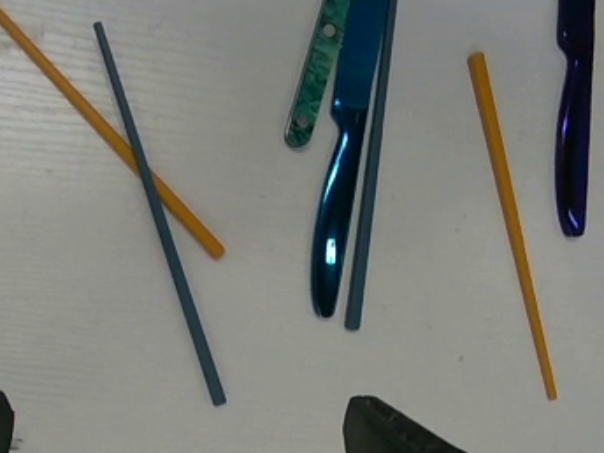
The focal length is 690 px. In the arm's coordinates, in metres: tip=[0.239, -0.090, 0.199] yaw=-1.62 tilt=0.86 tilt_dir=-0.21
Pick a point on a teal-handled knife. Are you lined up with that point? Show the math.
Teal-handled knife: pixel (325, 48)
Spot straight below the gripper: (118, 351)
Gap right in the image ≈ 0.097 m
Gap up in the image ≈ 0.146 m
Image right, in the arm's axes = (cos(yaw), sin(yaw)) = (cos(-1.62), sin(-1.62)) = (-0.049, -0.999)
Image up, in the arm's axes = (-sin(yaw), cos(yaw)) = (0.999, -0.049)
Move = gap right · image right + gap up · image up = 0.097 · (-0.049, -0.999) + 0.146 · (0.999, -0.049) = (0.141, -0.104) m
Goal = tip + move = (0.239, -0.090) + (0.141, -0.104) = (0.380, -0.194) m
Distance to move = √(0.141² + (-0.104)²) = 0.175 m
Lined up (within 0.02 m)? 0.175 ≥ 0.02, so no
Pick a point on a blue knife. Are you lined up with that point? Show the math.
Blue knife: pixel (346, 146)
Spot straight below the gripper: (118, 351)
Gap right in the image ≈ 0.111 m
Gap up in the image ≈ 0.101 m
Image right, in the arm's axes = (cos(yaw), sin(yaw)) = (cos(-1.62), sin(-1.62)) = (-0.049, -0.999)
Image up, in the arm's axes = (-sin(yaw), cos(yaw)) = (0.999, -0.049)
Move = gap right · image right + gap up · image up = 0.111 · (-0.049, -0.999) + 0.101 · (0.999, -0.049) = (0.095, -0.116) m
Goal = tip + move = (0.239, -0.090) + (0.095, -0.116) = (0.334, -0.206) m
Distance to move = √(0.095² + (-0.116)²) = 0.150 m
Lined up (within 0.02 m)? 0.150 ≥ 0.02, so no
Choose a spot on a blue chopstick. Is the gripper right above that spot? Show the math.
Blue chopstick: pixel (157, 211)
Spot straight below the gripper: (118, 351)
Gap right in the image ≈ 0.018 m
Gap up in the image ≈ 0.066 m
Image right, in the arm's axes = (cos(yaw), sin(yaw)) = (cos(-1.62), sin(-1.62)) = (-0.049, -0.999)
Image up, in the arm's axes = (-sin(yaw), cos(yaw)) = (0.999, -0.049)
Move = gap right · image right + gap up · image up = 0.018 · (-0.049, -0.999) + 0.066 · (0.999, -0.049) = (0.065, -0.021) m
Goal = tip + move = (0.239, -0.090) + (0.065, -0.021) = (0.304, -0.111) m
Distance to move = √(0.065² + (-0.021)²) = 0.068 m
Lined up (within 0.02 m)? 0.068 ≥ 0.02, so no
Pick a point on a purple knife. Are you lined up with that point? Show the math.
Purple knife: pixel (575, 76)
Spot straight below the gripper: (118, 351)
Gap right in the image ≈ 0.235 m
Gap up in the image ≈ 0.143 m
Image right, in the arm's axes = (cos(yaw), sin(yaw)) = (cos(-1.62), sin(-1.62)) = (-0.049, -0.999)
Image up, in the arm's axes = (-sin(yaw), cos(yaw)) = (0.999, -0.049)
Move = gap right · image right + gap up · image up = 0.235 · (-0.049, -0.999) + 0.143 · (0.999, -0.049) = (0.131, -0.242) m
Goal = tip + move = (0.239, -0.090) + (0.131, -0.242) = (0.370, -0.332) m
Distance to move = √(0.131² + (-0.242)²) = 0.275 m
Lined up (within 0.02 m)? 0.275 ≥ 0.02, so no
